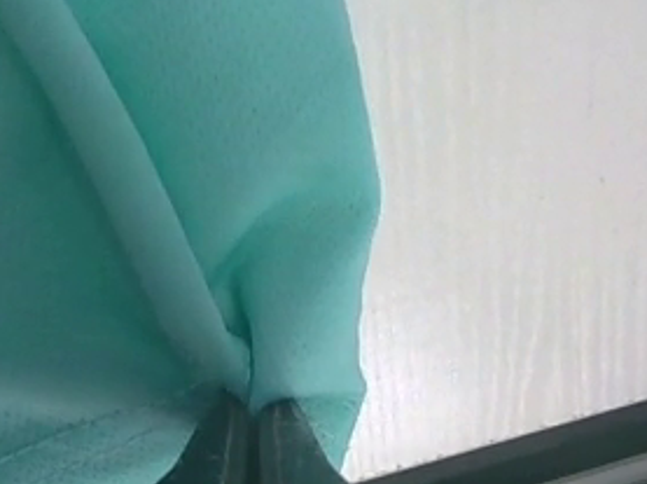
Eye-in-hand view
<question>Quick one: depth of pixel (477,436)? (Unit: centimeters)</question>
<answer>About 24.0 cm</answer>
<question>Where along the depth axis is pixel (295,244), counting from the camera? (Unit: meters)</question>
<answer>About 0.145 m</answer>
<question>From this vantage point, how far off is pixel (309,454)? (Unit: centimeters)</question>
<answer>About 11.2 cm</answer>
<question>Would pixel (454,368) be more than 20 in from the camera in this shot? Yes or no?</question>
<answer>No</answer>
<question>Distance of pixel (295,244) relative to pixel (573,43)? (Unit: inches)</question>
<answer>About 3.5 in</answer>
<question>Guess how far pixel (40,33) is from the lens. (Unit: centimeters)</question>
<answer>About 13.8 cm</answer>
